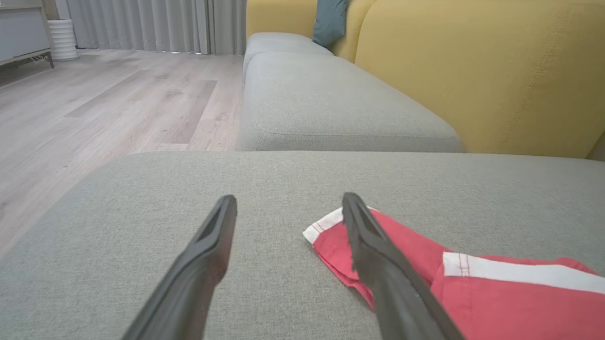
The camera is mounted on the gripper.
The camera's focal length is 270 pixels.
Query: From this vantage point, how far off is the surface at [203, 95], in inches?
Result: About 76.0 inches.
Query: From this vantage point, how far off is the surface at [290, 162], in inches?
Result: About 16.7 inches.
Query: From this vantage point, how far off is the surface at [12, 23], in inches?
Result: About 71.7 inches.
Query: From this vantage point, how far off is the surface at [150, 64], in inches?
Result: About 105.4 inches.
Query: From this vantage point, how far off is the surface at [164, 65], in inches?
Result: About 104.1 inches.
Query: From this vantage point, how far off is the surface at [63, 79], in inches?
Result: About 79.5 inches.
